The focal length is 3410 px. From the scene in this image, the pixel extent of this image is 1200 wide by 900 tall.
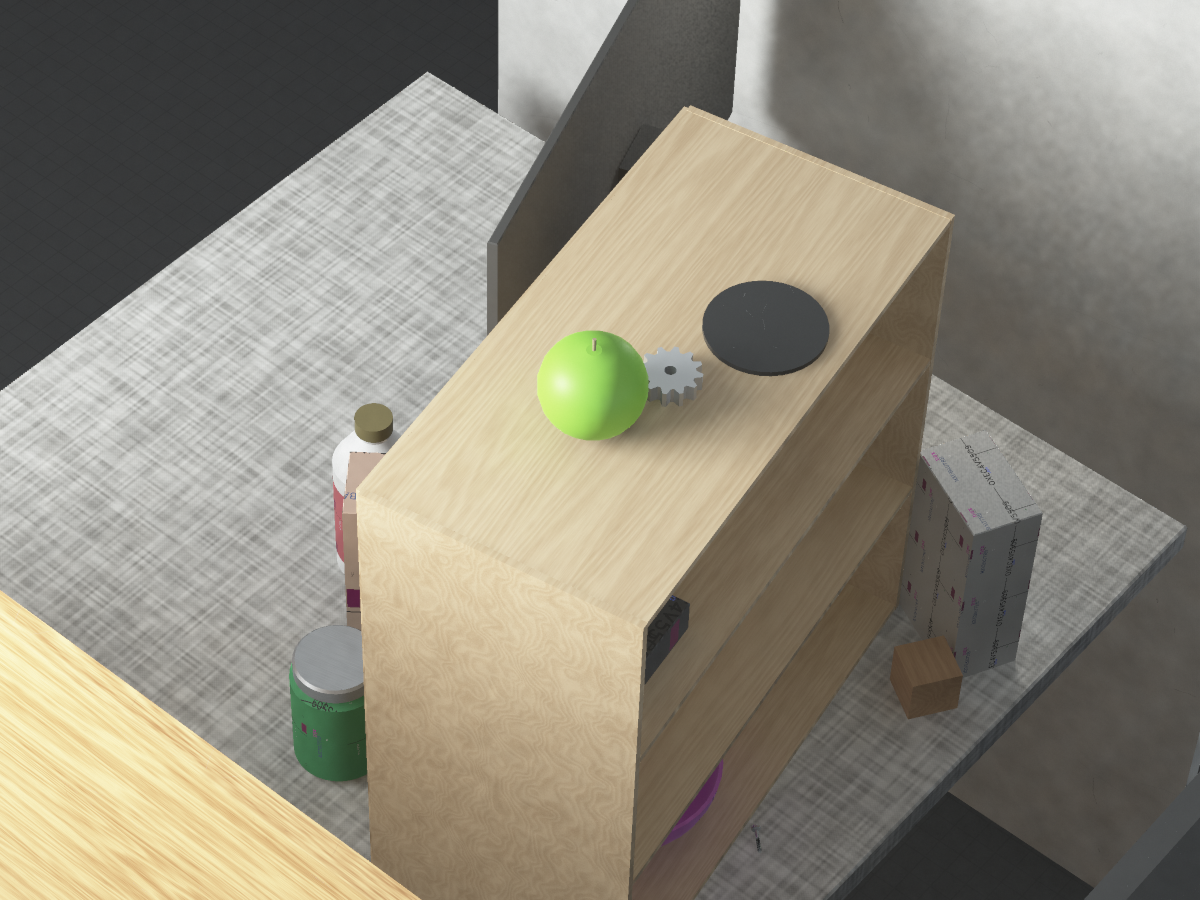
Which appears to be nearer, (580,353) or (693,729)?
(580,353)

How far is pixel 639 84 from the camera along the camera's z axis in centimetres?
266.6

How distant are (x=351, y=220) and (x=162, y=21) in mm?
1308

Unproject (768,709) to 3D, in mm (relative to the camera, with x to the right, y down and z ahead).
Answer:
(132, 203, 2666)

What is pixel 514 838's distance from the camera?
7.918ft

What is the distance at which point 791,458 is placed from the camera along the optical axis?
245.6 cm

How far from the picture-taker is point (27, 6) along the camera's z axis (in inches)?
167.76

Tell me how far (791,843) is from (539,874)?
0.812ft

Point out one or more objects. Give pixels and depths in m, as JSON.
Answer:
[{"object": "jar", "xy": [329, 703], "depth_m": 2.544}, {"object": "coaster", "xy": [765, 328], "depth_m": 2.337}]

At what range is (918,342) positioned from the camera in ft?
8.270

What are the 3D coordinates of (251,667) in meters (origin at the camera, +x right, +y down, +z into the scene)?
(-0.274, 0.171, 2.688)

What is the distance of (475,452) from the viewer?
7.413 feet

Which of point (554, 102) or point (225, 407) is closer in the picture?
point (225, 407)

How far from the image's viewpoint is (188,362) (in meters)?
2.905

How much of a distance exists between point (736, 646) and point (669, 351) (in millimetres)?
307

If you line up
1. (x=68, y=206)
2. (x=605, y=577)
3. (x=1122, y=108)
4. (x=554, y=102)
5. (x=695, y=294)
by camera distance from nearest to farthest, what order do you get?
1. (x=605, y=577)
2. (x=695, y=294)
3. (x=1122, y=108)
4. (x=554, y=102)
5. (x=68, y=206)

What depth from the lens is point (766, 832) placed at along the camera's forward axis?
2595 mm

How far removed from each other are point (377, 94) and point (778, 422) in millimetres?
1970
